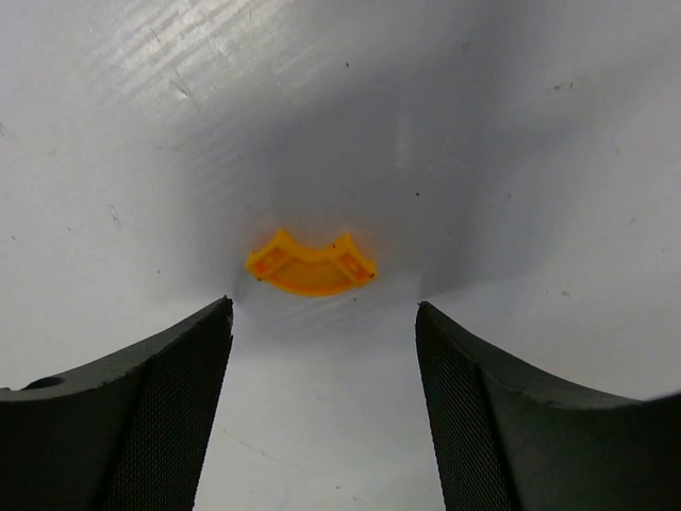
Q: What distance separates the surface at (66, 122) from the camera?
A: 12.1 cm
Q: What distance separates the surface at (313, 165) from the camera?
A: 12.9 cm
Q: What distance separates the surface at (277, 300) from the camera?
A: 15.8 cm
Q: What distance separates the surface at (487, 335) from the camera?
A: 16.9 cm
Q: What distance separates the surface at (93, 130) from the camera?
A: 12.3 cm
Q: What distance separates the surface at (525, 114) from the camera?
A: 12.0 cm
